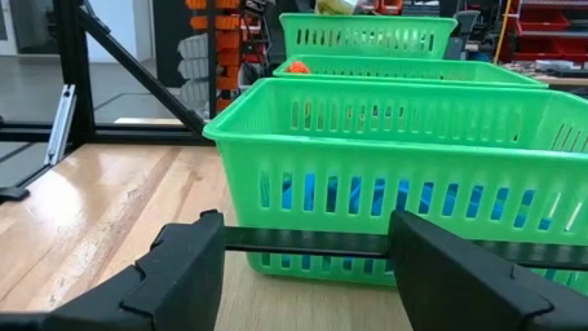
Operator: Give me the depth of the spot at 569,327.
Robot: Somewhere near 2.1 in.
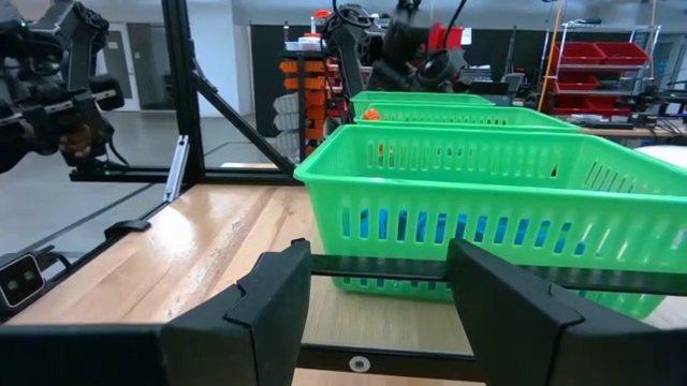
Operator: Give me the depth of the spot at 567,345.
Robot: Somewhere near 2.2 in.
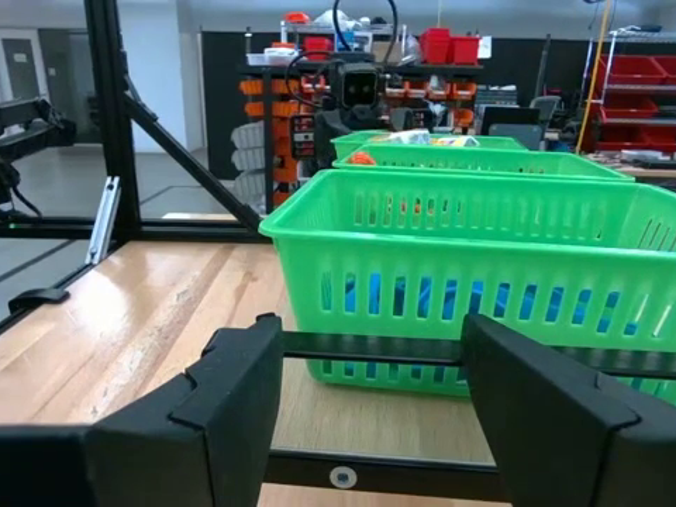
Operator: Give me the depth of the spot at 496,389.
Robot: Somewhere near 3.5 in.
